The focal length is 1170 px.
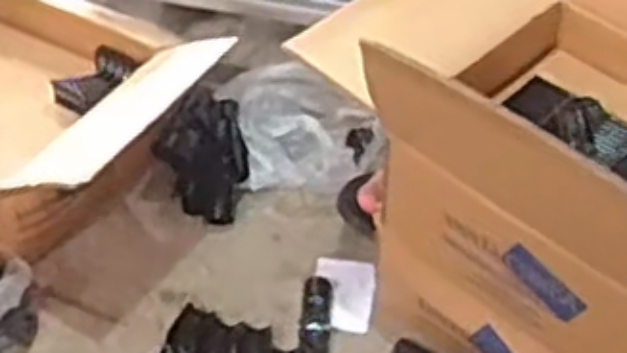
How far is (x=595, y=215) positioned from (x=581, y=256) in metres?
0.061

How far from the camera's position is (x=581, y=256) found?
908 mm

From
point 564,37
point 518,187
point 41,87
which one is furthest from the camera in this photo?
point 41,87

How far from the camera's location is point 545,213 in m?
0.915

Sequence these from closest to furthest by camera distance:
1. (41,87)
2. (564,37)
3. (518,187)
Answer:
(518,187) → (564,37) → (41,87)

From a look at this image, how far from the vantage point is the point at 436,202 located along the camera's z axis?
3.401ft

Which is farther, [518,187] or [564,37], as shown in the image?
[564,37]

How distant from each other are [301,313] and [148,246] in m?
0.195

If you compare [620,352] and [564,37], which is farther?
[564,37]

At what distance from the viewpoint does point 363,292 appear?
1.237 metres

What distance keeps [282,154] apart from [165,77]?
0.567ft

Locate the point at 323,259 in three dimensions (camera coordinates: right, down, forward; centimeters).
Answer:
(1.1, 9.0, 126.6)

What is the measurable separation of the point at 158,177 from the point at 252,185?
0.349ft

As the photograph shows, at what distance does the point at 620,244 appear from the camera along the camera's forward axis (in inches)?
33.66

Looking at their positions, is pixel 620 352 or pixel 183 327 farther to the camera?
pixel 183 327

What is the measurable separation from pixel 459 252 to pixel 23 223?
0.469m

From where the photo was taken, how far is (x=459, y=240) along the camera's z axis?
103.4cm

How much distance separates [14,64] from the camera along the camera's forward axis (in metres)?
1.393

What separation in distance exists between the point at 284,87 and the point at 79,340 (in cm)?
40.8

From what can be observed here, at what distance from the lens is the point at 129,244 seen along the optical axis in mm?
1292

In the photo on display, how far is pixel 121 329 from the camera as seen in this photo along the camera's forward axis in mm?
1209

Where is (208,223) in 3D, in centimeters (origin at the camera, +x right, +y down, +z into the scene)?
(-11.6, 5.2, 130.5)

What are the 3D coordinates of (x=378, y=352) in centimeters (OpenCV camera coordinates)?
(6.6, 17.7, 118.1)
